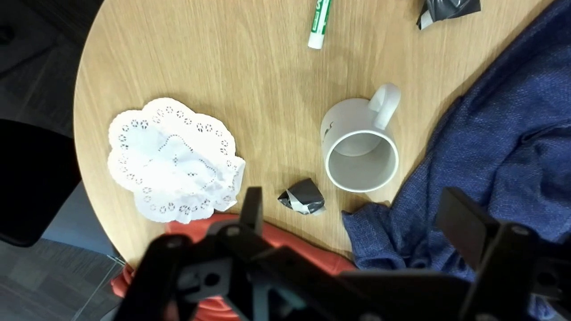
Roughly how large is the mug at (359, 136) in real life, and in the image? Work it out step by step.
Physical size ≈ 12.6 cm
Edges: (358, 191), (361, 99)
Apparent size = √((361 - 358)² + (191 - 99)²) = 92 px
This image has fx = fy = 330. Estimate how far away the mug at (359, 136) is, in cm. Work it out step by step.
Depth = focal length · physical size / apparent size = 330 · 12.6 / 92 = 45.2 cm
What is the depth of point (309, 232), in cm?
58.6
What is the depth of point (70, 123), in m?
1.364
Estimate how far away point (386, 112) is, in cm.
38.4
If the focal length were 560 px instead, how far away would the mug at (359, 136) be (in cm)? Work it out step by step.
Depth = focal length · physical size / apparent size = 560 · 12.6 / 92 = 76.7 cm
